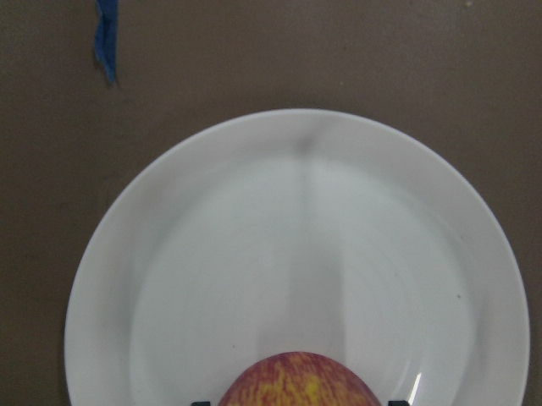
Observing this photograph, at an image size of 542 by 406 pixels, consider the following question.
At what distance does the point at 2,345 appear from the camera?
160 millimetres

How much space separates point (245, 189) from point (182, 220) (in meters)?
0.028

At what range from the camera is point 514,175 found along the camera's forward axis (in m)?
0.172

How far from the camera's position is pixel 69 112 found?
16.2 cm

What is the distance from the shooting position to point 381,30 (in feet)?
0.555

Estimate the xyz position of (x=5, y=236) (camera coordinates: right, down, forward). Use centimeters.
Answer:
(-10.9, 1.3, 16.0)

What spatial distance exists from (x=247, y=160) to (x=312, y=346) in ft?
0.264

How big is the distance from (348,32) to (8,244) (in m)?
0.167

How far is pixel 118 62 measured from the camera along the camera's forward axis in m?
0.163

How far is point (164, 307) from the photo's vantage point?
0.521 ft

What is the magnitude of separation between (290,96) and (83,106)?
0.086 meters

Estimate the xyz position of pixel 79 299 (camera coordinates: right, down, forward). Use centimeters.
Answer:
(-7.2, 3.5, 14.8)

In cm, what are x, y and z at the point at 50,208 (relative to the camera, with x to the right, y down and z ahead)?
(-9.1, 0.1, 16.1)

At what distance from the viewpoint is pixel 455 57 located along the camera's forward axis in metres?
0.171

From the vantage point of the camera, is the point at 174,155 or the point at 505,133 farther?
the point at 505,133

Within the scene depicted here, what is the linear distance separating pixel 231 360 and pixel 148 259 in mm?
53

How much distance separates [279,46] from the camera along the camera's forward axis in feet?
0.547

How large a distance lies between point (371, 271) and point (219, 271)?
0.063 metres

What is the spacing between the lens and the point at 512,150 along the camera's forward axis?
17.2 centimetres
